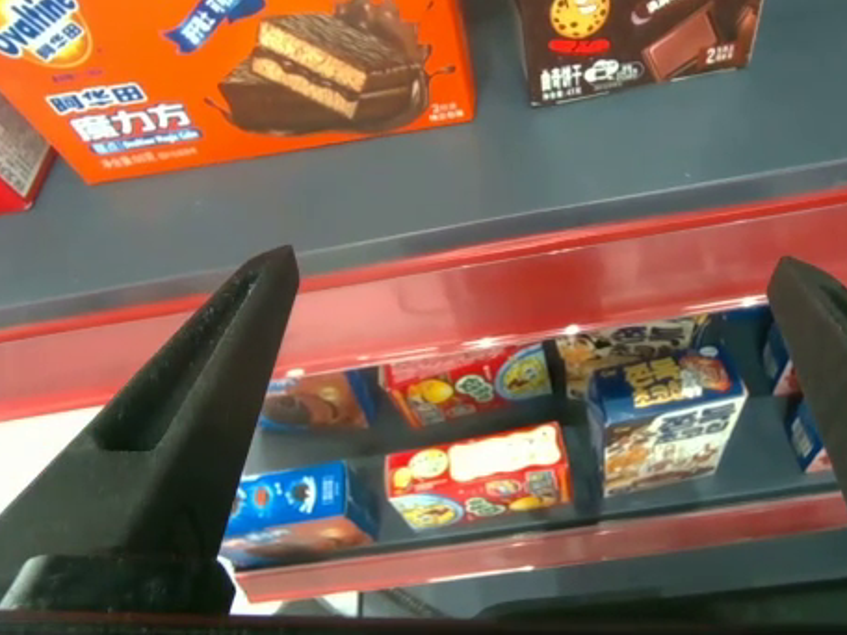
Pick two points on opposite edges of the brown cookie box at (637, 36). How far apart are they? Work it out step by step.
Real size ≈ 9.2 cm
Edge pixels: (522, 36), (755, 36)
Size in pixels = 755 − 522 = 233 px
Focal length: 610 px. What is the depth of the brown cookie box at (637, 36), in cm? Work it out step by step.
Depth = focal length × real size ÷ size in pixels = 610 × 9.2 ÷ 233 = 24.1 cm
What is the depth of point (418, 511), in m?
0.514
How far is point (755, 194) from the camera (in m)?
0.215
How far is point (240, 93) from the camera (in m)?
0.231
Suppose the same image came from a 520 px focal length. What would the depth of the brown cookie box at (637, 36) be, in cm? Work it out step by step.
Depth = focal length × real size ÷ size in pixels = 520 × 9.2 ÷ 233 = 20.5 cm
